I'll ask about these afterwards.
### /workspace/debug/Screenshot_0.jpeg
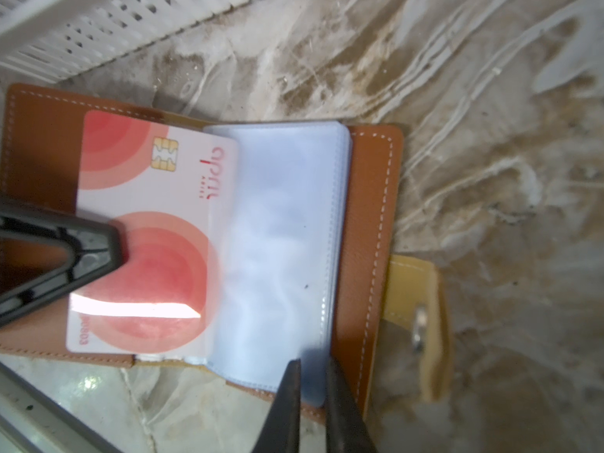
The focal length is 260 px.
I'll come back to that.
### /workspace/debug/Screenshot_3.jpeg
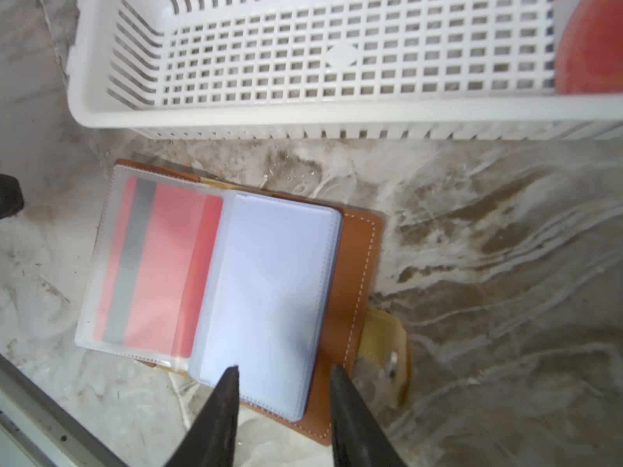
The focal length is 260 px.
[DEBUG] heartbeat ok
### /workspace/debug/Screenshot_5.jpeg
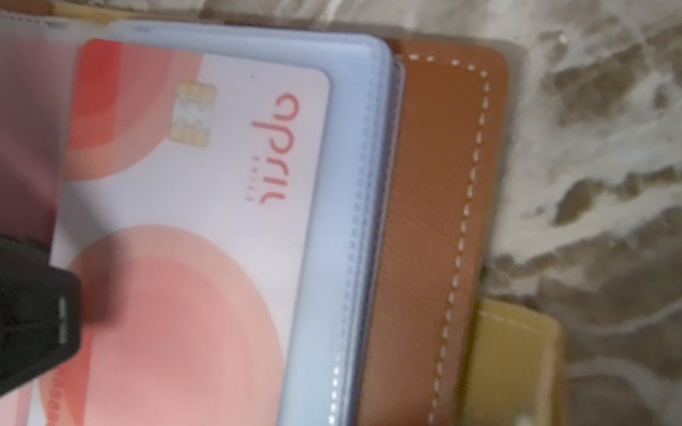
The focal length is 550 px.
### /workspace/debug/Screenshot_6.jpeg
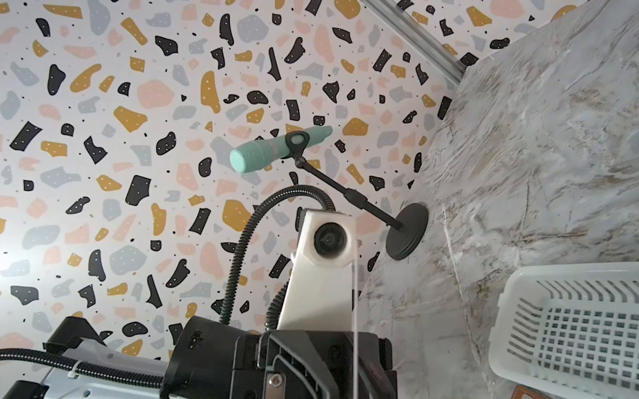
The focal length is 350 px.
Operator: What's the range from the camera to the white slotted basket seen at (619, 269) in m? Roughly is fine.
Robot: 0.25 m
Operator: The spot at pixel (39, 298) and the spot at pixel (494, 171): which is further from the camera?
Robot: the spot at pixel (39, 298)
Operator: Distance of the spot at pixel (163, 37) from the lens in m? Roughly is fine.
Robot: 0.73 m
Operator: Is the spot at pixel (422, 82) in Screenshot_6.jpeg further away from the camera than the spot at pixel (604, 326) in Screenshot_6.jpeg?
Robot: yes
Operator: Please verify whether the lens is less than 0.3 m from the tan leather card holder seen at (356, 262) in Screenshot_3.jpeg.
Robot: yes
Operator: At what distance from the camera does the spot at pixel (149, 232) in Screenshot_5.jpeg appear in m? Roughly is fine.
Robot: 0.11 m
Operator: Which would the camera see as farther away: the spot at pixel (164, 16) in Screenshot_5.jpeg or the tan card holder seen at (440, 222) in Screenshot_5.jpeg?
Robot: the spot at pixel (164, 16) in Screenshot_5.jpeg
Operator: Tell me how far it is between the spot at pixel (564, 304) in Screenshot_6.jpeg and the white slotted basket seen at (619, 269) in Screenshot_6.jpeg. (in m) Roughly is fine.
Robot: 0.08 m
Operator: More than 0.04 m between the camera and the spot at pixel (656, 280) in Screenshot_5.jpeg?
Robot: yes
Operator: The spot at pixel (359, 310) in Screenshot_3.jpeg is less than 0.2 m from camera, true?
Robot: yes
